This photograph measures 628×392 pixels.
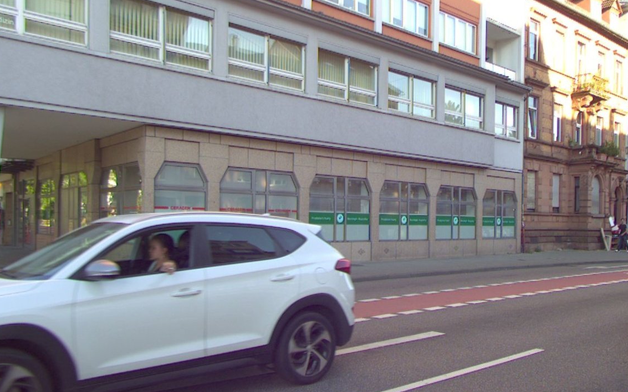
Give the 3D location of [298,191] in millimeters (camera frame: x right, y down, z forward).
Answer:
(-503, -142, 18586)

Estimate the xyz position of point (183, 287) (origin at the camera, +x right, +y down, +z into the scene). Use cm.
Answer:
(-109, 74, 462)

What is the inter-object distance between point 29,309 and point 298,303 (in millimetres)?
2327

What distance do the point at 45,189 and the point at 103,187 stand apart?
23.4 ft

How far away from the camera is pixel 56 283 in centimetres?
414

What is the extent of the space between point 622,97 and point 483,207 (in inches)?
667

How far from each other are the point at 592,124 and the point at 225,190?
24682 millimetres

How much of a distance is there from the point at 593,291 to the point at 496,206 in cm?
1375

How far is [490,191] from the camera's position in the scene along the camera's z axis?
2651 cm

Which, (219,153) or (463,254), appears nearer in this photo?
(219,153)

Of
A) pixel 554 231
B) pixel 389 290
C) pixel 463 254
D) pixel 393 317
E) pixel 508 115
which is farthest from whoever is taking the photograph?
pixel 554 231

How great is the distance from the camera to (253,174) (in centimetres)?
1750

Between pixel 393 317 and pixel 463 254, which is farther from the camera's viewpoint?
pixel 463 254

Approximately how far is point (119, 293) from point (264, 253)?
1.39 meters

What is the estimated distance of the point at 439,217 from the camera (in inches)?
914

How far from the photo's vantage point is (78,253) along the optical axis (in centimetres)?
552

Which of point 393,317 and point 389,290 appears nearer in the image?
point 393,317

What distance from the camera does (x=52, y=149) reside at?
2196cm

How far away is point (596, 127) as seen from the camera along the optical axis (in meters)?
32.6

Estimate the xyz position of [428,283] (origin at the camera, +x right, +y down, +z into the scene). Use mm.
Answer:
(3094, 2260, 14564)

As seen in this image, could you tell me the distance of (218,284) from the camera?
190 inches

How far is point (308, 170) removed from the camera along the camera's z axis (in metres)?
18.7

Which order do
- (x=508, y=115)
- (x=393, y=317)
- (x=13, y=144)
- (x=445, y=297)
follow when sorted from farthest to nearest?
(x=508, y=115) → (x=13, y=144) → (x=445, y=297) → (x=393, y=317)
